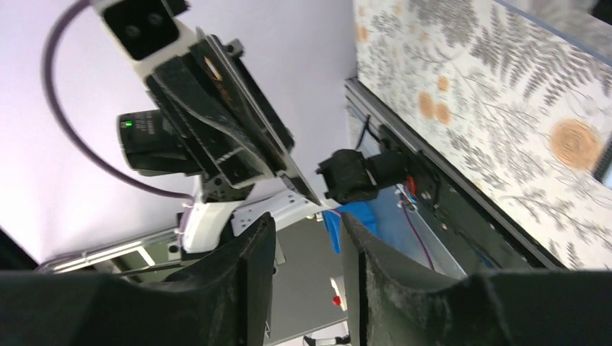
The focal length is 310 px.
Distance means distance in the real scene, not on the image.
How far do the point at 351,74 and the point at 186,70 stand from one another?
61.3cm

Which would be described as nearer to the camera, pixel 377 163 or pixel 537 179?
pixel 537 179

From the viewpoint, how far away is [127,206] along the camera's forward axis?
82.4cm

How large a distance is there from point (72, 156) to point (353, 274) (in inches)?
32.74

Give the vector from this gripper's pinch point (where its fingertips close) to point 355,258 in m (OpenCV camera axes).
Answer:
(0.015, 0.006, -0.057)

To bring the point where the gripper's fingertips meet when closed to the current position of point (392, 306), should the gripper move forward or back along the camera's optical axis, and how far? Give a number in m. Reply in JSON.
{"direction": "back", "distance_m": 0.098}

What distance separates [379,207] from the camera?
2.578 ft

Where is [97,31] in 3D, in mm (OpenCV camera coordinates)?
(-398, -273, 580)

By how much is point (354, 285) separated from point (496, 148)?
0.310 m

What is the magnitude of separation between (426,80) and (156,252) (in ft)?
2.806

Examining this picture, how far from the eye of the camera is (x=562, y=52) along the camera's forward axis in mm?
233

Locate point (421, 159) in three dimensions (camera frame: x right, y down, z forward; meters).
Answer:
(0.178, -0.027, 0.491)

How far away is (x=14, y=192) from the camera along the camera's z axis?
721 mm

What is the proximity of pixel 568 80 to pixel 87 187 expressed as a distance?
918 millimetres

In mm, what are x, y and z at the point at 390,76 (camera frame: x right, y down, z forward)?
(137, -171, 528)

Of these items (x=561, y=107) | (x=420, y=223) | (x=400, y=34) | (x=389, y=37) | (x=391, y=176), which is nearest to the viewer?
(x=561, y=107)

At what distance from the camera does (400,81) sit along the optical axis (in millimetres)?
495

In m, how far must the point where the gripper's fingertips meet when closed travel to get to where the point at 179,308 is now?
0.105

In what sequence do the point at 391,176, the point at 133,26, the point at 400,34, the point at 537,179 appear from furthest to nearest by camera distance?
1. the point at 391,176
2. the point at 400,34
3. the point at 537,179
4. the point at 133,26

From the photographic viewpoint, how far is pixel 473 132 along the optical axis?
36.0cm

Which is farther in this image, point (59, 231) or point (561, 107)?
point (59, 231)

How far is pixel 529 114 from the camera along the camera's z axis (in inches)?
10.97

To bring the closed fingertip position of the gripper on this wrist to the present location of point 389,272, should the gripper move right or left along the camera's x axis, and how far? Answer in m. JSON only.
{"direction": "right", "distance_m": 0.020}

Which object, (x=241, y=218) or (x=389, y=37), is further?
(x=241, y=218)

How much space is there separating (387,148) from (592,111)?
1.232 ft

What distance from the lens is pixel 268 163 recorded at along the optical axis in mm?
172

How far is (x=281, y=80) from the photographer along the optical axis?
729 millimetres
